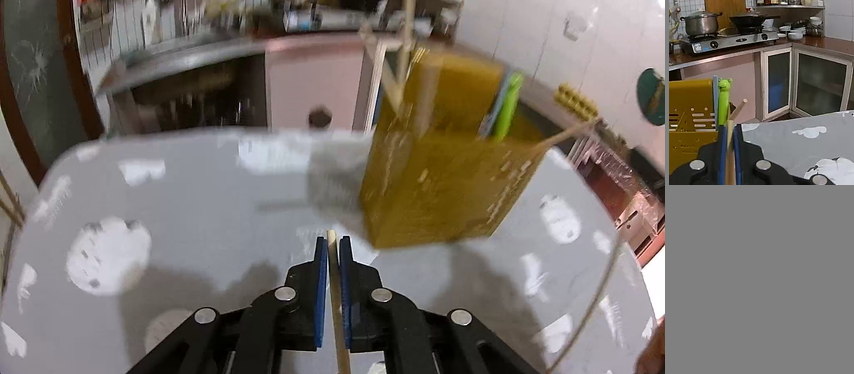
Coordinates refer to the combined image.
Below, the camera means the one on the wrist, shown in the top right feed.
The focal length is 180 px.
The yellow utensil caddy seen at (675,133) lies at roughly twenty-one centimetres from the camera.
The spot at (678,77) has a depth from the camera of one hundred two centimetres.
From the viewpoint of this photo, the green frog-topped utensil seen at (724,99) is twenty-seven centimetres away.
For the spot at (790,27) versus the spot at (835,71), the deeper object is the spot at (790,27).
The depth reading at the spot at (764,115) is one hundred fifty-four centimetres.
